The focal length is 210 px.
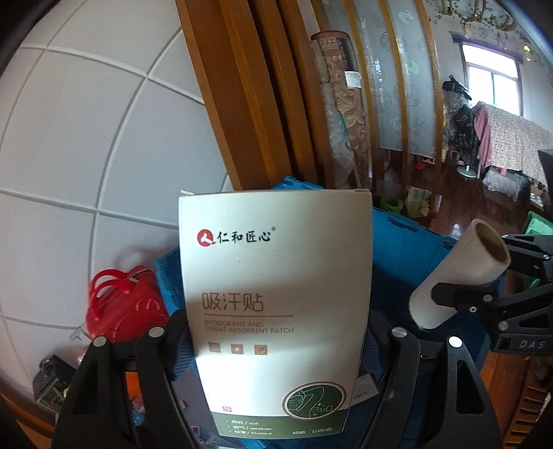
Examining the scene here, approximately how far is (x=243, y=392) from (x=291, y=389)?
0.076 ft

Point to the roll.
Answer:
(460, 273)

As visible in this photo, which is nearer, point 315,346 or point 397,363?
point 397,363

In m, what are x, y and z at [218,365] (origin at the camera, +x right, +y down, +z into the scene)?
(-0.026, 0.061, 0.081)

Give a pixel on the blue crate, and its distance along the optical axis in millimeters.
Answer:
(401, 238), 321 millimeters

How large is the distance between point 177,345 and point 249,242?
0.164 feet

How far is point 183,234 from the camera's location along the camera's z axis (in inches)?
3.18

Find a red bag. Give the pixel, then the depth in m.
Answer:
(121, 304), 0.437 m

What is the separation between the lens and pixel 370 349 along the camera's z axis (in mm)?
73

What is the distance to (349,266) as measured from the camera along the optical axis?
7.8 centimetres

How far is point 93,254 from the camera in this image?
0.457 m

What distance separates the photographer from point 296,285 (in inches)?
3.11

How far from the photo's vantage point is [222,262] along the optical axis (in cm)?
8.0

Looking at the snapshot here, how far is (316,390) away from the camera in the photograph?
0.258 feet

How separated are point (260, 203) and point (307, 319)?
0.049 metres

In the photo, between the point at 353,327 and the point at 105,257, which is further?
the point at 105,257

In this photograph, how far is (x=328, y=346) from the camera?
3.10 inches

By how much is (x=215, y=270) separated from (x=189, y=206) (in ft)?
0.091

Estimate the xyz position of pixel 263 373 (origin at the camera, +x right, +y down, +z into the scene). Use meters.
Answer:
(-0.005, 0.063, 0.080)

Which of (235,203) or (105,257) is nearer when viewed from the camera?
(235,203)
